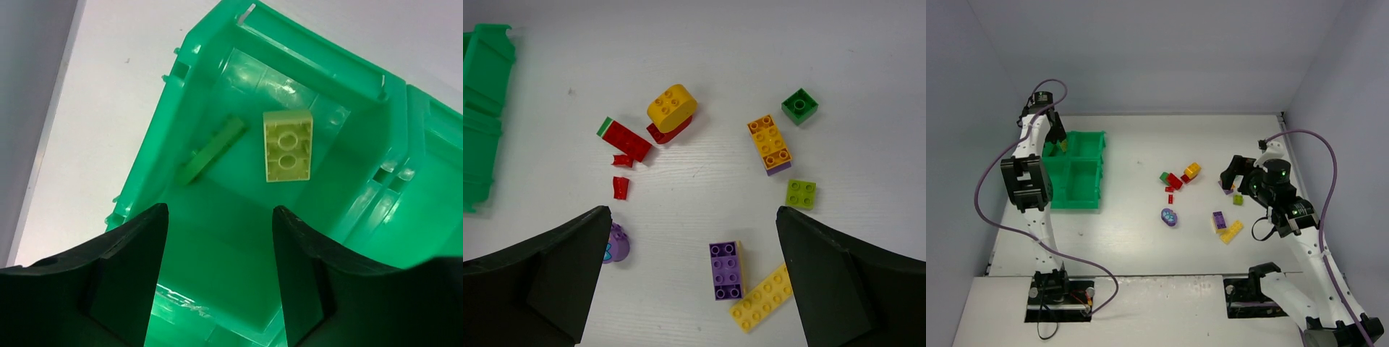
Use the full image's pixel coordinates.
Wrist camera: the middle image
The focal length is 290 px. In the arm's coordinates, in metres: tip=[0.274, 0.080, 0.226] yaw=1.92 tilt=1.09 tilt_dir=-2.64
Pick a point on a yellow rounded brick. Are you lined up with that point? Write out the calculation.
Yellow rounded brick: at (671, 103)
Where the gripper would land if it went straight down: (744, 226)
Error right in the picture: about -0.077 m
Error up in the picture: about 0.151 m
Picture right, in the arm's axes = (cos(yaw), sin(yaw)) = (cos(1.92), sin(1.92)) = (-0.342, 0.940)
Picture up, in the arm's axes = (-sin(yaw), cos(yaw)) = (-0.940, -0.342)
Move = error right * picture right + error up * picture up = -0.077 * (-0.342, 0.940) + 0.151 * (-0.940, -0.342) = (-0.116, -0.124) m
Goal = tip + move = (0.274, 0.080) + (-0.116, -0.124) = (0.158, -0.044) m
Length of the move = sqrt((-0.116)^2 + (-0.124)^2) = 0.170 m
Lined up (within 0.02 m)? 0.170 >= 0.02, so no
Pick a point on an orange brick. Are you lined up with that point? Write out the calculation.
Orange brick: at (770, 143)
Where the gripper would land if it went straight down: (744, 226)
Error right in the picture: about 0.040 m
Error up in the picture: about 0.094 m
Picture right, in the arm's axes = (cos(yaw), sin(yaw)) = (cos(1.92), sin(1.92)) = (-0.342, 0.940)
Picture up, in the arm's axes = (-sin(yaw), cos(yaw)) = (-0.940, -0.342)
Move = error right * picture right + error up * picture up = 0.040 * (-0.342, 0.940) + 0.094 * (-0.940, -0.342) = (-0.102, 0.005) m
Goal = tip + move = (0.274, 0.080) + (-0.102, 0.005) = (0.172, 0.085) m
Length of the move = sqrt((-0.102)^2 + 0.005^2) = 0.102 m
Lined up (within 0.02 m)? 0.102 >= 0.02, so no
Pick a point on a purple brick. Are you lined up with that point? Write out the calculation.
Purple brick: at (725, 269)
Where the gripper would land if it went straight down: (744, 226)
Error right in the picture: about -0.017 m
Error up in the picture: about -0.049 m
Picture right, in the arm's axes = (cos(yaw), sin(yaw)) = (cos(1.92), sin(1.92)) = (-0.342, 0.940)
Picture up, in the arm's axes = (-sin(yaw), cos(yaw)) = (-0.940, -0.342)
Move = error right * picture right + error up * picture up = -0.017 * (-0.342, 0.940) + (-0.049) * (-0.940, -0.342) = (0.052, 0.001) m
Goal = tip + move = (0.274, 0.080) + (0.052, 0.001) = (0.326, 0.081) m
Length of the move = sqrt(0.052^2 + 0.001^2) = 0.052 m
Lined up (within 0.02 m)? 0.052 >= 0.02, so no
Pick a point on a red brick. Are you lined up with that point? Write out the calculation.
Red brick: at (626, 140)
Where the gripper would land if it went straight down: (744, 226)
Error right in the picture: about -0.152 m
Error up in the picture: about 0.117 m
Picture right, in the arm's axes = (cos(yaw), sin(yaw)) = (cos(1.92), sin(1.92)) = (-0.342, 0.940)
Picture up, in the arm's axes = (-sin(yaw), cos(yaw)) = (-0.940, -0.342)
Move = error right * picture right + error up * picture up = -0.152 * (-0.342, 0.940) + 0.117 * (-0.940, -0.342) = (-0.058, -0.183) m
Goal = tip + move = (0.274, 0.080) + (-0.058, -0.183) = (0.216, -0.103) m
Length of the move = sqrt((-0.058)^2 + (-0.183)^2) = 0.192 m
Lined up (within 0.02 m)? 0.192 >= 0.02, so no
